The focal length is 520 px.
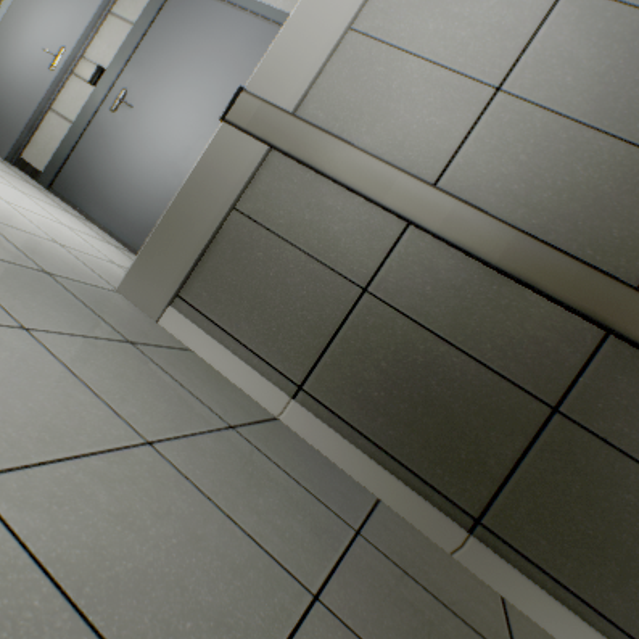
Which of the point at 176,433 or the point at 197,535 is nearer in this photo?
the point at 197,535

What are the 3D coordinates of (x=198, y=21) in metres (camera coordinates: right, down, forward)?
(-0.99, -2.43, 4.00)

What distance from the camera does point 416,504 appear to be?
6.59ft

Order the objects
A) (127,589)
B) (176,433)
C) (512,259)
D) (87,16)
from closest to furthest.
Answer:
(127,589) → (176,433) → (512,259) → (87,16)

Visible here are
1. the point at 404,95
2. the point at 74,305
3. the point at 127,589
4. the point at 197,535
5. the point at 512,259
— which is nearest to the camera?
the point at 127,589

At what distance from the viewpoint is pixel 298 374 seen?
7.19ft

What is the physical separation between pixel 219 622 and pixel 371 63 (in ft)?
7.24

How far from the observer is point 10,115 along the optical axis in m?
4.04

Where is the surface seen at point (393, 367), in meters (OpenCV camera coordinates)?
(0.28, 0.19, 2.10)

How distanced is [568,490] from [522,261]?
2.68 ft

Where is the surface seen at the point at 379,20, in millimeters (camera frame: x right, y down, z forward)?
(258, -1352, 2292)

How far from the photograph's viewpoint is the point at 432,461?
203 cm

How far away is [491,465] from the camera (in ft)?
6.50

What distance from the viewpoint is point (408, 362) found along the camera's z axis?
2.09 metres

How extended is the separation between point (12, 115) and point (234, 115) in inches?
113

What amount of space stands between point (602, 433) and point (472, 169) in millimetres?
1080

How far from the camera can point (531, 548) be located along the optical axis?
75.7 inches

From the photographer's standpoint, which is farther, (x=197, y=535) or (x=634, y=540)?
(x=634, y=540)

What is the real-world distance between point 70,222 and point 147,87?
4.76 feet

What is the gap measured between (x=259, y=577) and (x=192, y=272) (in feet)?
5.26

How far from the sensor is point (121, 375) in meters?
1.49

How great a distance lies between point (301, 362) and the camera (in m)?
2.19

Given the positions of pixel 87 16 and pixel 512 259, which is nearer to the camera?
pixel 512 259
